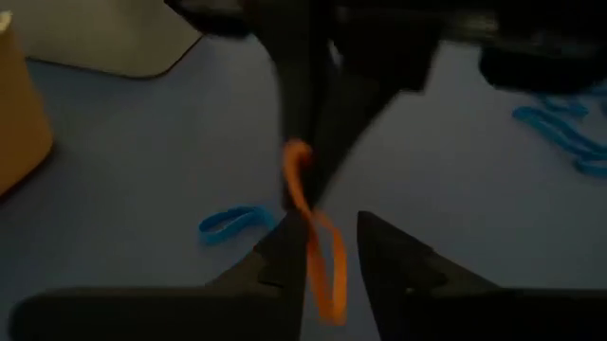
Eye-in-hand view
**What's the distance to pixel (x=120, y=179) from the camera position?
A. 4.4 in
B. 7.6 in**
B

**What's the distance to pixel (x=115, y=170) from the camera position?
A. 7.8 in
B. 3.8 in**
A

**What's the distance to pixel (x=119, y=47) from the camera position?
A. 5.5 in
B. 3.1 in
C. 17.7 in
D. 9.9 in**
D

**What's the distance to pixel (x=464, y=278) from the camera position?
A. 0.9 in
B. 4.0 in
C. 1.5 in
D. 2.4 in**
D

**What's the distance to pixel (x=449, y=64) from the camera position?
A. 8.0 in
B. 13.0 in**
B

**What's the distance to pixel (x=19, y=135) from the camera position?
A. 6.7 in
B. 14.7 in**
A

